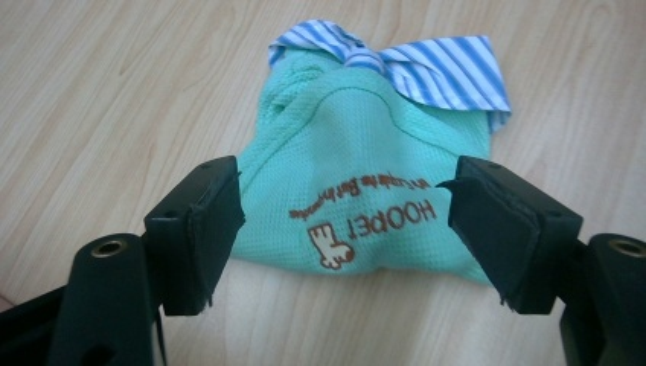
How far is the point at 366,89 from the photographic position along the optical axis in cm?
16.4

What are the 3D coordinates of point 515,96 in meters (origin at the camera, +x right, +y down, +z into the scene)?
(0.114, -0.050, 0.193)

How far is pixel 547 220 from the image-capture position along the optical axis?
6.8 centimetres

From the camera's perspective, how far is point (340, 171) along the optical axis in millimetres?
151

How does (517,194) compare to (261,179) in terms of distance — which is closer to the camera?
(517,194)

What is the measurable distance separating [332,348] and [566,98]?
192 millimetres

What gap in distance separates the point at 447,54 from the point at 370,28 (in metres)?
0.068

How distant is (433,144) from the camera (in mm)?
181

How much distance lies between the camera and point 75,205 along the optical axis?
230 mm

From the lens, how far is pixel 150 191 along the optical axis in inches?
8.73

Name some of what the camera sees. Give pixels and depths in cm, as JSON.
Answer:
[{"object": "small mint-green garment", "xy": [366, 189], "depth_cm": 14.2}, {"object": "blue-striped collar", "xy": [427, 64], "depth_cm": 18.2}]

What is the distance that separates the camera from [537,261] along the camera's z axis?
72 mm

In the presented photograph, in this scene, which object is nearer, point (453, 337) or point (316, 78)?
point (453, 337)

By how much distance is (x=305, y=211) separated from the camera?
17.5cm

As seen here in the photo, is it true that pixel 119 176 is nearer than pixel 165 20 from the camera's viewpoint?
Yes

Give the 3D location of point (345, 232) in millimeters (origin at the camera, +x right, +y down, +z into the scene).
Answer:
(11, 23, 151)

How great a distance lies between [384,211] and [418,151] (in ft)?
0.191

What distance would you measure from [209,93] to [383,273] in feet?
0.554
